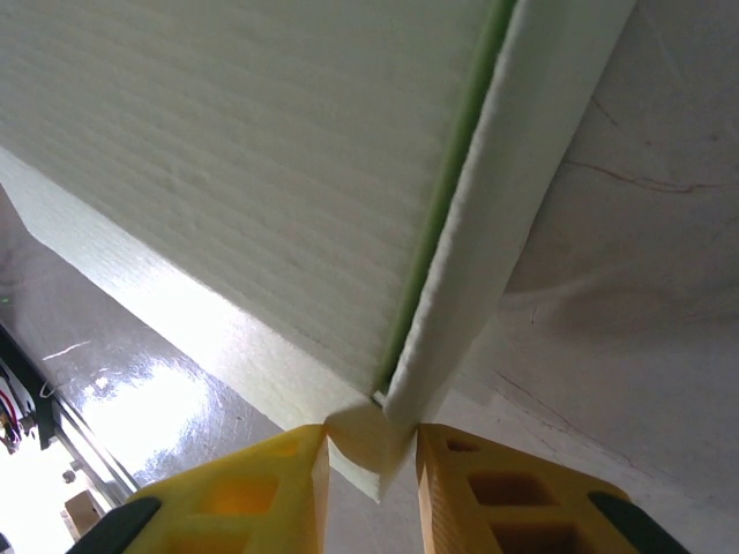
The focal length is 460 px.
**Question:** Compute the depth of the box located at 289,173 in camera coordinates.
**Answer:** 6.7 centimetres

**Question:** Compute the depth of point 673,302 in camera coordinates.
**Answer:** 7.8 centimetres

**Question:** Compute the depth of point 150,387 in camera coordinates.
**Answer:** 21.2 centimetres

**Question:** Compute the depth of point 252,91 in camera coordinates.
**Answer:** 6.7 centimetres

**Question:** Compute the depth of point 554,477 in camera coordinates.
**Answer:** 6.7 centimetres

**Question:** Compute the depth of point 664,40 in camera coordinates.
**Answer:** 6.8 centimetres

